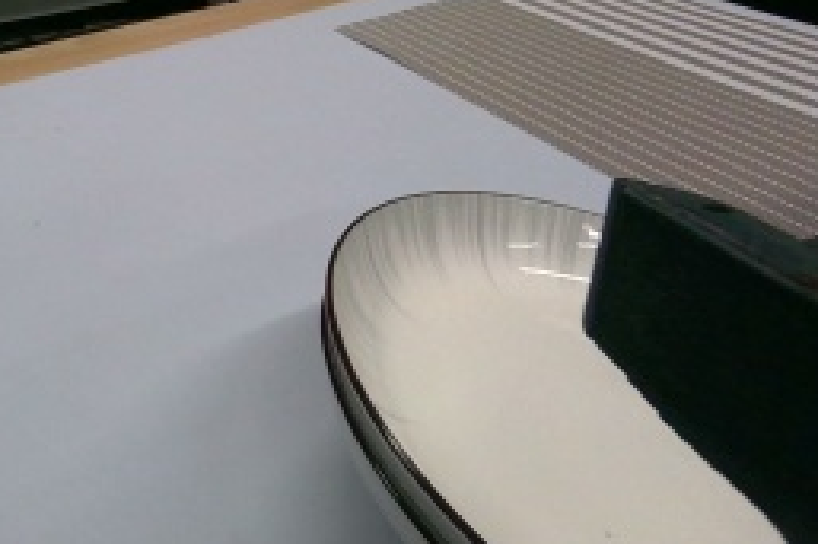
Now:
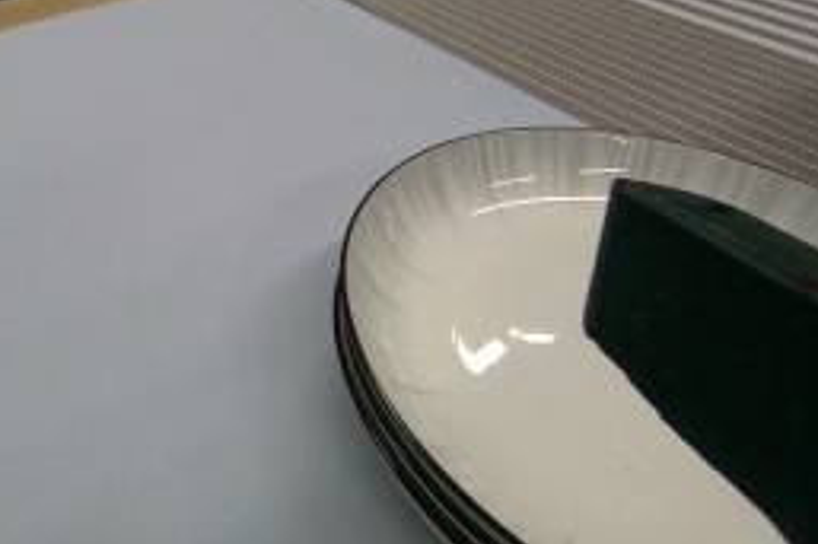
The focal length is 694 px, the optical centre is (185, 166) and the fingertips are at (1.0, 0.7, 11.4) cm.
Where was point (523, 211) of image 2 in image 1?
[514, 276]
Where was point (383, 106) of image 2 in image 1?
[412, 157]
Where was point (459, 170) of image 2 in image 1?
[454, 223]
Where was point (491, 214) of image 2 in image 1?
[481, 273]
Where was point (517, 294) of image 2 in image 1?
[503, 349]
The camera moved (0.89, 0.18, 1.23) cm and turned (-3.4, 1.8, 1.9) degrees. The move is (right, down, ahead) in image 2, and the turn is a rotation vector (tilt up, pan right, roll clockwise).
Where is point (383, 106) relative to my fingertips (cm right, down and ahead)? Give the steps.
In image 1: (412, 157)
Lens distortion: small, but the point shifts too little to triangulate reliably
Estimated depth: about 36.0 cm
Right of the camera = (x - centre x) * depth / focal length = (383 - 185) * 36.0 / 694 = 10.3 cm
Down from the camera = (y - centre y) * depth / focal length = (106 - 166) * 36.0 / 694 = -3.1 cm
From the fingertips = (right, down, depth) - fingertips = (10.3, -3.1, 36.0) - (1.0, 0.7, 11.4) = (9.3, -3.8, 24.6) cm
Between the fingers? no
